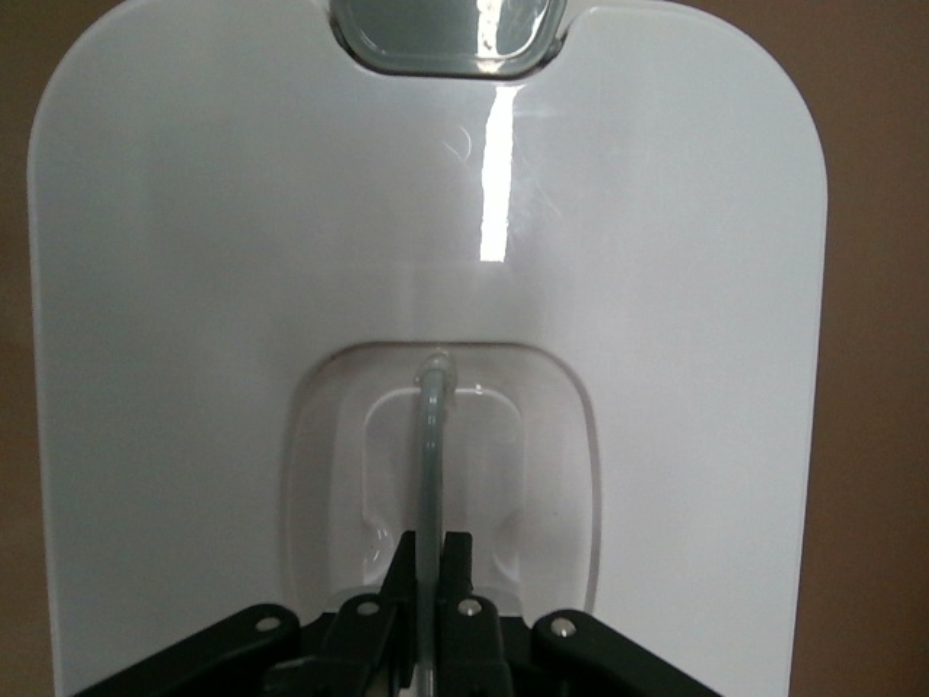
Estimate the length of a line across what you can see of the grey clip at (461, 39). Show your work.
Physical span ≈ 6.5 cm
Opposite edges: (337, 39), (563, 39)
Span in the image = 563 − 337 = 226 px
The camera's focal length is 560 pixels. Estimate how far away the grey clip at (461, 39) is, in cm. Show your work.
Distance from the camera = focal length × physical span / span in the image = 560 × 6.5 / 226 = 16.1 cm
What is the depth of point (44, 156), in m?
0.161
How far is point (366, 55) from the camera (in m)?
0.160
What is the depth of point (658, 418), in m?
0.177
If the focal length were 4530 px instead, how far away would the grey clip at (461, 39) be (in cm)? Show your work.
Distance from the camera = focal length × physical span / span in the image = 4530 × 6.5 / 226 = 130.3 cm
